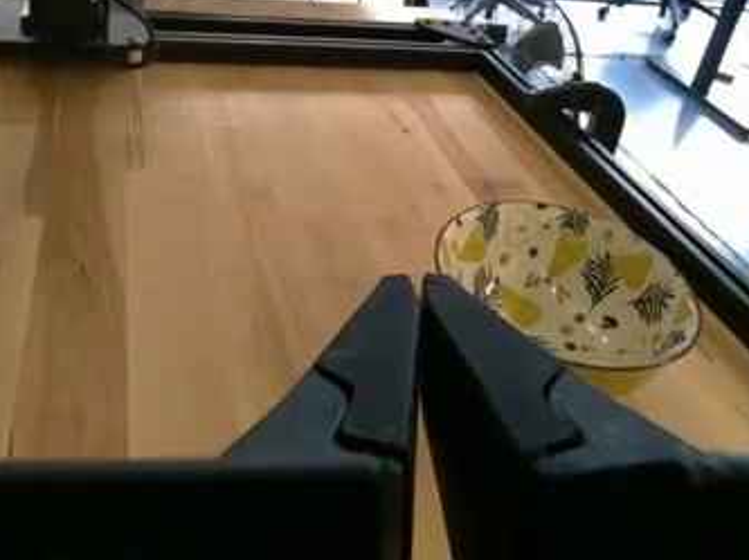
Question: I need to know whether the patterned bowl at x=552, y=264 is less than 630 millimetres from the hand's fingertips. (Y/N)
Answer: Y

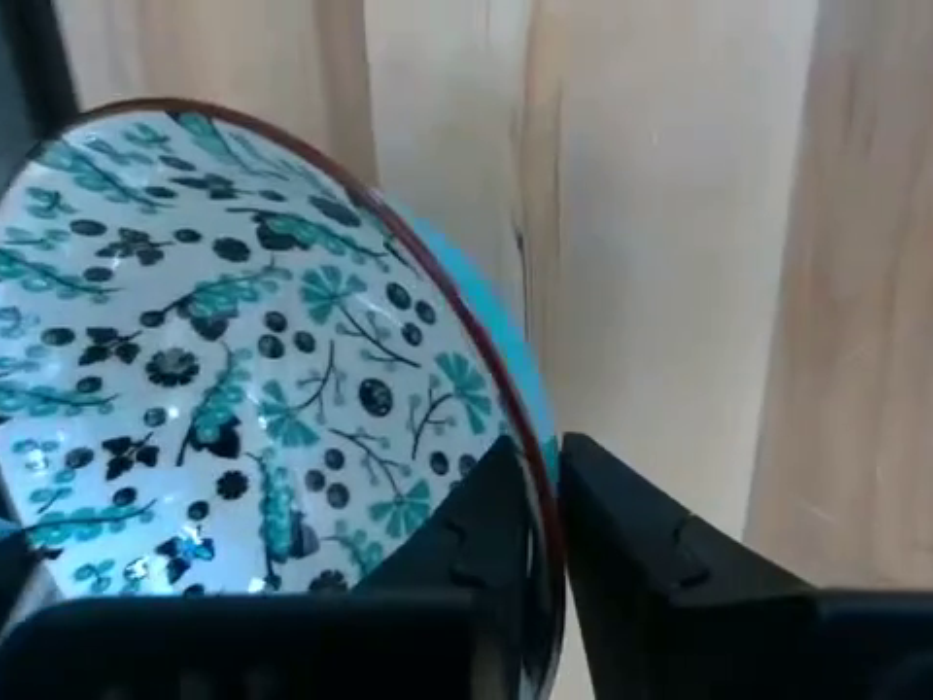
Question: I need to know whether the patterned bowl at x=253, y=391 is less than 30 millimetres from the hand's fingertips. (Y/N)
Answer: N

